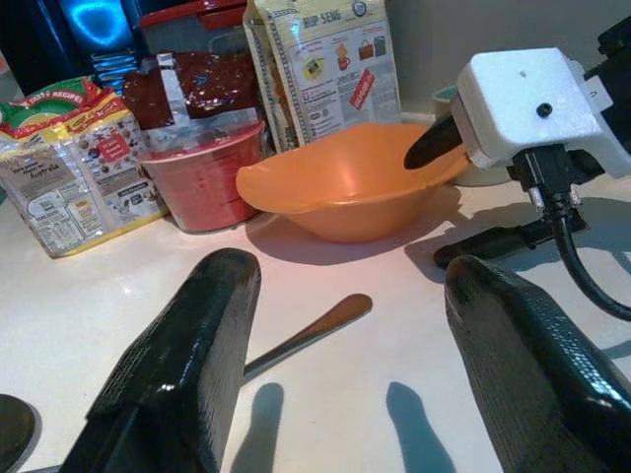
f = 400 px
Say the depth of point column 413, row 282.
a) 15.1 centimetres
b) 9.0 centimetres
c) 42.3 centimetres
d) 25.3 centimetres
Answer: d
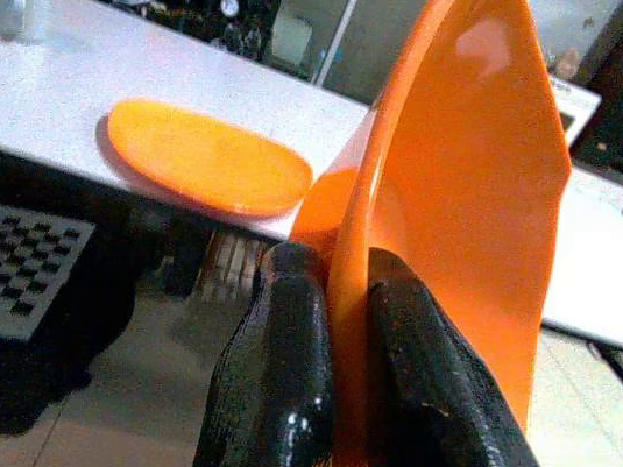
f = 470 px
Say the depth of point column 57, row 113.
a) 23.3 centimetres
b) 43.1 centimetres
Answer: b
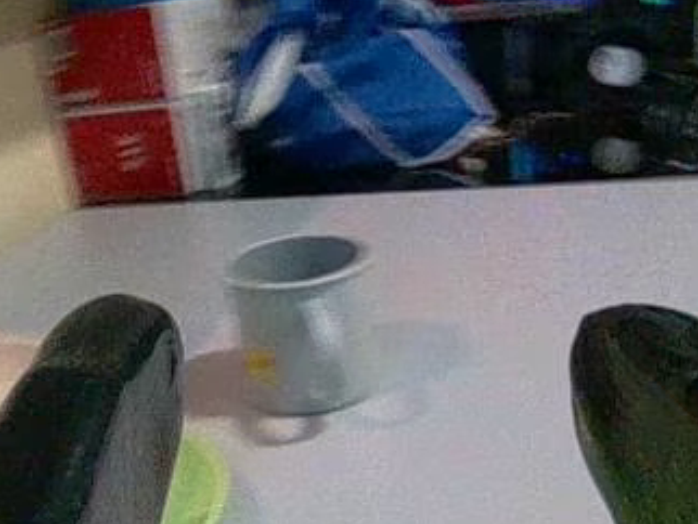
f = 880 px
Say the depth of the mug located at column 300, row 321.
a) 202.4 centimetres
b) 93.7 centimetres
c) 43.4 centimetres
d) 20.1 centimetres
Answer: c
